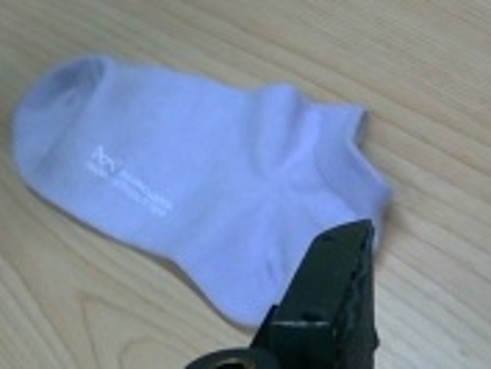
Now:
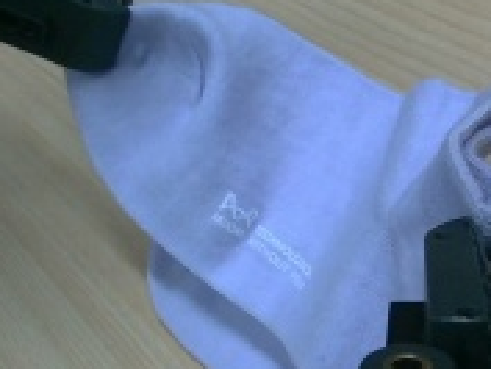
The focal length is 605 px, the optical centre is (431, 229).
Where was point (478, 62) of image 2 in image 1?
out of view
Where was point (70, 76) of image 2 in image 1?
moved
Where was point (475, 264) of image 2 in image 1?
on the gripper
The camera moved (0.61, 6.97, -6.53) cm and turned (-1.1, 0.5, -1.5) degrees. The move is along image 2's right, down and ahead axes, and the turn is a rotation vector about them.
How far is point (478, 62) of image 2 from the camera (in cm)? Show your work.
Match in image 1: out of view, so can't triangulate
Depth by eye: about 26.3 cm
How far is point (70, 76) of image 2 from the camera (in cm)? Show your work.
Match in image 1: it moved, so can't triangulate
Depth by eye: about 18.2 cm
